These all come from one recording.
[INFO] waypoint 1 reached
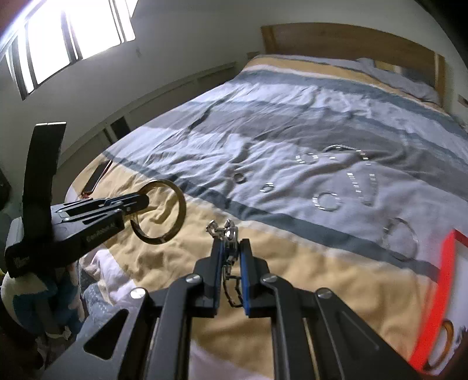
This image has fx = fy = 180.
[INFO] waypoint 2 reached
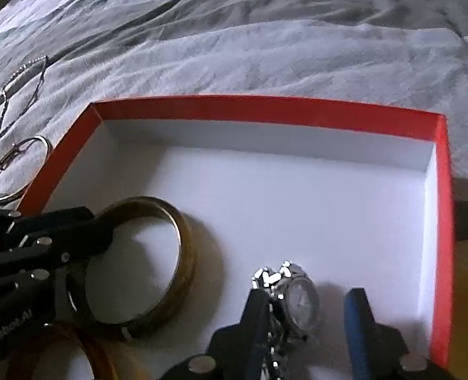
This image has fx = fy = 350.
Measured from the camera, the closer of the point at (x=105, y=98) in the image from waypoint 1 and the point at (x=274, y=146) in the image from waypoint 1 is the point at (x=274, y=146) in the image from waypoint 1.
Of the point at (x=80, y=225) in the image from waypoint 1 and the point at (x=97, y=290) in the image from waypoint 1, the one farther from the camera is the point at (x=97, y=290) in the image from waypoint 1.
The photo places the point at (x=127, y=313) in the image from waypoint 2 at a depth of 151 mm.
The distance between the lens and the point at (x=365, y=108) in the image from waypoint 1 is 444 mm.
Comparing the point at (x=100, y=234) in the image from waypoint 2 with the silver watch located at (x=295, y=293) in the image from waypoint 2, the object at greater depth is the point at (x=100, y=234) in the image from waypoint 2.
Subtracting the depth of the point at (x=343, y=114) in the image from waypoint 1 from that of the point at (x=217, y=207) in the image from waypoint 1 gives -144 mm.
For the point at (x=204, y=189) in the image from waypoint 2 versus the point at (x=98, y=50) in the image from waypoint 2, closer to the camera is the point at (x=204, y=189) in the image from waypoint 2.
